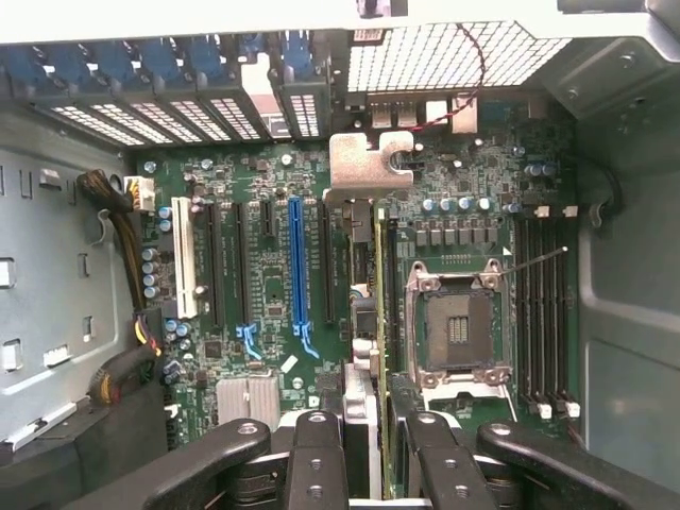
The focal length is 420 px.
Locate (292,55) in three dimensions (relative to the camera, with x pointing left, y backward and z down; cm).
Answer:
(2.1, -18.5, -9.1)

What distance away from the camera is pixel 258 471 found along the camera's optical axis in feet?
0.315

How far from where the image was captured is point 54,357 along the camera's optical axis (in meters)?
0.219

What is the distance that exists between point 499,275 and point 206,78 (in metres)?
0.232

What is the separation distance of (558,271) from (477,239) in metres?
0.066

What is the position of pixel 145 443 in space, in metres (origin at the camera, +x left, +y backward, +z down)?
(0.121, -0.259, 0.114)

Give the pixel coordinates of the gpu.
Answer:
(374, 319)

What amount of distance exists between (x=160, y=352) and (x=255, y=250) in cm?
9.8

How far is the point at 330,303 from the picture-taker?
0.301 meters

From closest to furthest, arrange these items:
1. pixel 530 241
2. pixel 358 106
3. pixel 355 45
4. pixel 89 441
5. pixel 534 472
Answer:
pixel 534 472 → pixel 355 45 → pixel 89 441 → pixel 358 106 → pixel 530 241

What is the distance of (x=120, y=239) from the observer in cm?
28.8

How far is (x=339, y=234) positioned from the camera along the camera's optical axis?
0.306 meters

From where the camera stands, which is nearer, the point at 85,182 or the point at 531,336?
the point at 85,182

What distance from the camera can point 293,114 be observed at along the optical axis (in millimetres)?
240

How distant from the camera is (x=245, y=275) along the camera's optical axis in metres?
0.298

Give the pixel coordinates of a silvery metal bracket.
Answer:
[367,168]

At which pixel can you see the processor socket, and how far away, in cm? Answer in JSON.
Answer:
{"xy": [458, 332], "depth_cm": 30.8}

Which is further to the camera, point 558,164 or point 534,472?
point 558,164

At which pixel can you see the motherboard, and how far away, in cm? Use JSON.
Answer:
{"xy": [276, 292], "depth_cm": 30.8}

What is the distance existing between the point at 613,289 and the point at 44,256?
0.342 metres

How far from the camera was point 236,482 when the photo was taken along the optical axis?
3.74 inches
